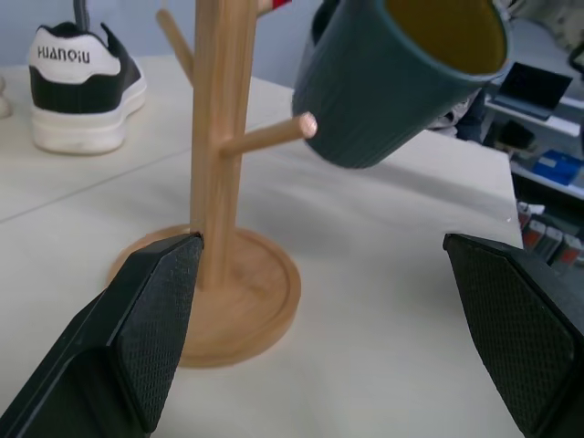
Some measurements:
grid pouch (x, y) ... Grid pouch not found.
camera range to the point at (x=203, y=109) (inches) ... 7
the point at (x=504, y=286) z-depth (inches) ... 3
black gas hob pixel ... No black gas hob visible.
